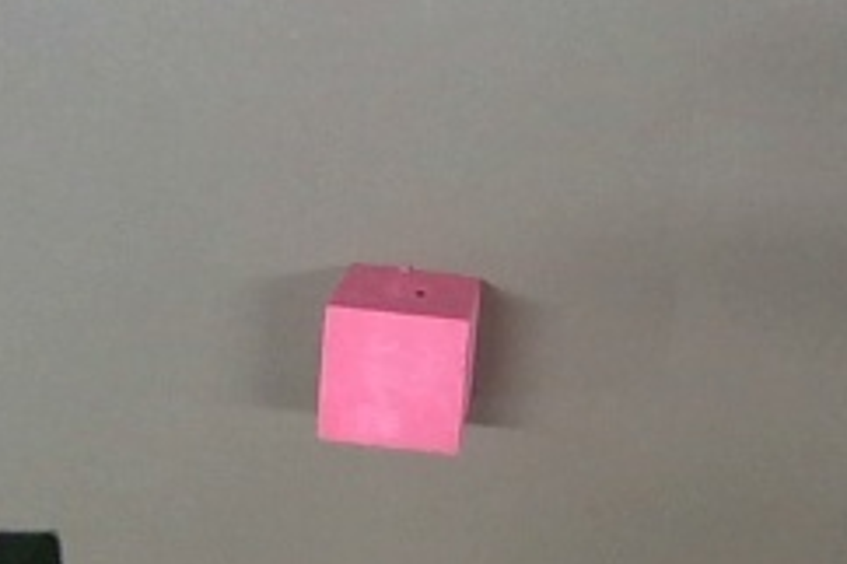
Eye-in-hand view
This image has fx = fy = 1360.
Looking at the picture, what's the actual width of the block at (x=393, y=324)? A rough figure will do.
6 centimeters
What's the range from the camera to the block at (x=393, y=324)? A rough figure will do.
56 centimeters
